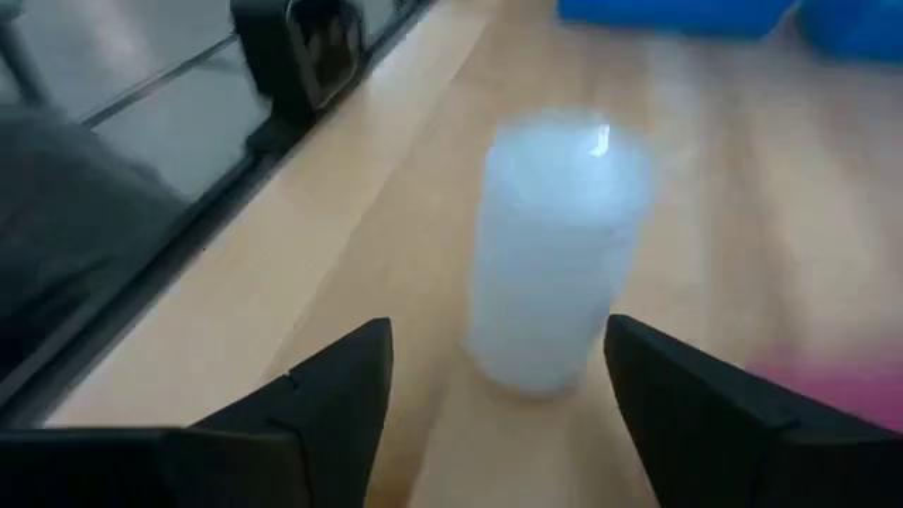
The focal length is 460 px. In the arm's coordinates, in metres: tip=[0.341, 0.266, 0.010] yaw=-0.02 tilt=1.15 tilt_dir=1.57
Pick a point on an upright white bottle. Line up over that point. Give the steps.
Upright white bottle: pixel (555, 254)
Going straight down, the gripper lands at: (497, 334)
Gap right in the picture ~ 0.008 m
Gap up in the picture ~ -0.008 m (measured in the arm's xy plane; from this camera angle, the point appears above the landing spot)
Picture right, in the arm's axes = (cos(yaw), sin(yaw)) = (cos(-0.02), sin(-0.02)) = (1.000, -0.020)
Picture up, in the arm's axes = (-sin(yaw), cos(yaw)) = (0.020, 1.000)
Move = gap right * picture right + gap up * picture up = 0.008 * (1.000, -0.020) + (-0.008) * (0.020, 1.000) = (0.008, -0.008) m
Target = tip + move = (0.341, 0.266) + (0.008, -0.008) = (0.349, 0.258) m
Length of the move = sqrt(0.008**2 + (-0.008)**2) = 0.011 m
Lined up before moving (within 0.02 m)? 0.011 < 0.02, so yes
